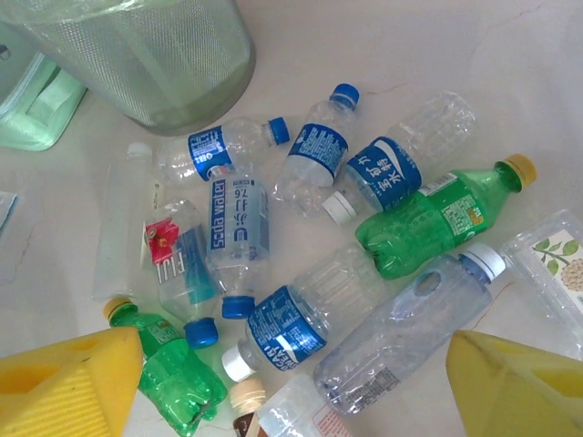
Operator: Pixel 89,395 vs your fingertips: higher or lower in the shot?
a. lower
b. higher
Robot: a.
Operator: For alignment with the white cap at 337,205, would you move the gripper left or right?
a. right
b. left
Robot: a.
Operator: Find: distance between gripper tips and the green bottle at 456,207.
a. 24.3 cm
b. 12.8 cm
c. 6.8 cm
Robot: a.
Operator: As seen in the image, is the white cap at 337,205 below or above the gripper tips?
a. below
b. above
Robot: b.
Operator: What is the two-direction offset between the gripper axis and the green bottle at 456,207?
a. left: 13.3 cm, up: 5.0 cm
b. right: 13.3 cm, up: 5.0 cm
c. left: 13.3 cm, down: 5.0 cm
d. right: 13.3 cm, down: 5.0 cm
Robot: d.
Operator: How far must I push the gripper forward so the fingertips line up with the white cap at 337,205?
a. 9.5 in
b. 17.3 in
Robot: a.
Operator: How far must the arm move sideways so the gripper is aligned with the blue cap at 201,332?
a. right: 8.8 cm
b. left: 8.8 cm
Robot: b.
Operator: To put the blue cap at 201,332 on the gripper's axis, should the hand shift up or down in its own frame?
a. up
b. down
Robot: b.
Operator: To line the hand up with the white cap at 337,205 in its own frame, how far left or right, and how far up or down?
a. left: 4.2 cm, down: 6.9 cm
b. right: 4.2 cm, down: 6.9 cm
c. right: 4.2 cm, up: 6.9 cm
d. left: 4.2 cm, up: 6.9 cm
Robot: b.
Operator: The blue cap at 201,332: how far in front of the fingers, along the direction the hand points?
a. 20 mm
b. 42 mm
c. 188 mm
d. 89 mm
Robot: c.
